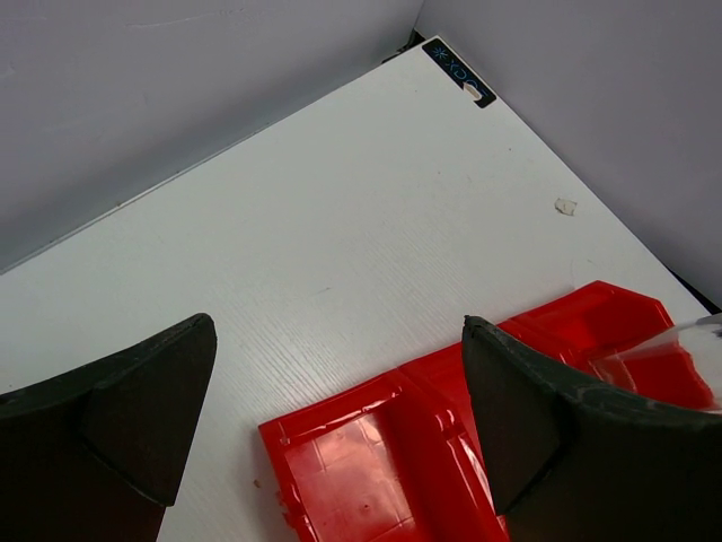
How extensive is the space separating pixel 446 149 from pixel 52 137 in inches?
14.56

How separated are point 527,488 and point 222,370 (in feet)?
0.98

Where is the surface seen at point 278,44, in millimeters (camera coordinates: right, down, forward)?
(-70, -217, 414)

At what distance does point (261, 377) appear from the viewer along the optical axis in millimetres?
358

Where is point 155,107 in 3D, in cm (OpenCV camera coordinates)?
(-16.5, -14.0, 36.7)

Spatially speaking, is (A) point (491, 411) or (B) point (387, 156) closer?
(A) point (491, 411)

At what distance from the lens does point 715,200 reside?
1.533 ft

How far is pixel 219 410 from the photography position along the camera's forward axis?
34.2 cm

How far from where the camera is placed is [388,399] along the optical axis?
0.33 m

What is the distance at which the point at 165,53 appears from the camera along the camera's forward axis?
0.33 meters

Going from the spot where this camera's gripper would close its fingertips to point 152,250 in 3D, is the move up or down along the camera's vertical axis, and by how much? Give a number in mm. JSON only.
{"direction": "up", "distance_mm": 38}

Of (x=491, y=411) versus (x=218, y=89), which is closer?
(x=491, y=411)

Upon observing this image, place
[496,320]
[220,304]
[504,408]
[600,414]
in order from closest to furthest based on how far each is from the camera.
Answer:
[600,414], [504,408], [220,304], [496,320]

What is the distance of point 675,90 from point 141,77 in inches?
19.22

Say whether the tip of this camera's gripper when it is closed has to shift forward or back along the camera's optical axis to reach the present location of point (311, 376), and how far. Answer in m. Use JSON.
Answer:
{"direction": "forward", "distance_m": 0.219}

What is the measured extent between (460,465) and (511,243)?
10.14 inches

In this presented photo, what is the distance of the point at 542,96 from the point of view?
51.7 centimetres

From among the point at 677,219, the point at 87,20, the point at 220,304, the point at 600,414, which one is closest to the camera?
the point at 600,414

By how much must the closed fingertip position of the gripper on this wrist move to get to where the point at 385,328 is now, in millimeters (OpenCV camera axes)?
(35, 31, 251)

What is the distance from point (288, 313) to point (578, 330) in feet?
0.96

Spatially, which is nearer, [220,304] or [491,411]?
[491,411]

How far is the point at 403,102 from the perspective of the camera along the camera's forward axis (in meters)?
0.50

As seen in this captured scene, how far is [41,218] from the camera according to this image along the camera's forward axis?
366 mm

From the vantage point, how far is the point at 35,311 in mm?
334

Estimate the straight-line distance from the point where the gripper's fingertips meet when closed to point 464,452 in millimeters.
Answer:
197

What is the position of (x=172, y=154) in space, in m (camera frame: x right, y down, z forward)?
(-0.173, -0.116, 0.421)

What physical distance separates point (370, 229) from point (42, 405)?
0.37 meters
